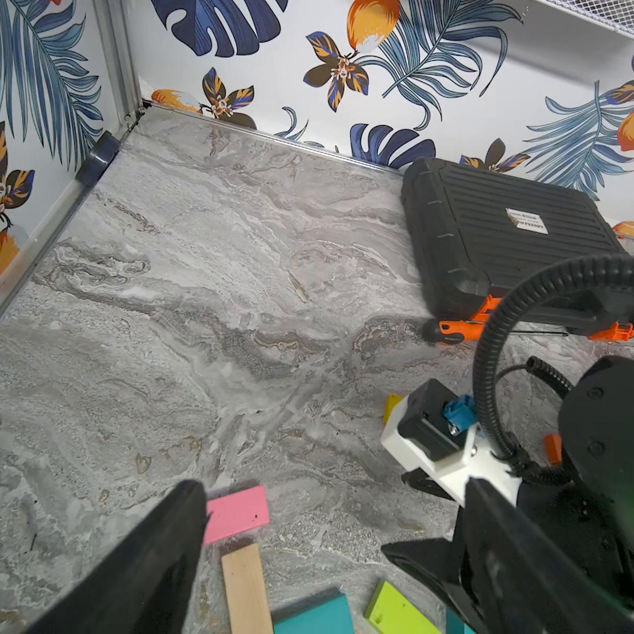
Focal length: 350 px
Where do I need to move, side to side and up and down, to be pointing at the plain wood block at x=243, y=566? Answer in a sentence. Move 7.5 cm to the left and 22.3 cm down to align with the plain wood block at x=243, y=566.
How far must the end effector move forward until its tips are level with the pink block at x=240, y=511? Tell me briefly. Still 13.2 cm.
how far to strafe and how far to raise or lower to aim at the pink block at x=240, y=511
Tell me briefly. 8.3 cm to the left and 20.1 cm down.
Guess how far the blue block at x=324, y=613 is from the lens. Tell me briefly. Roughly 28.5 cm from the viewpoint.
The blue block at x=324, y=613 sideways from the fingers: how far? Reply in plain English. 0.9 cm to the left to line up with the blue block at x=324, y=613.
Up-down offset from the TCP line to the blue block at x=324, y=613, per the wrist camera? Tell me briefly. Roughly 25.1 cm down.
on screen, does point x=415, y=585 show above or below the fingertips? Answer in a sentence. In the 2D image, point x=415, y=585 is below the fingertips.
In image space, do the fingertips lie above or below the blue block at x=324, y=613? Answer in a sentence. The fingertips appear above the blue block at x=324, y=613 in the image.
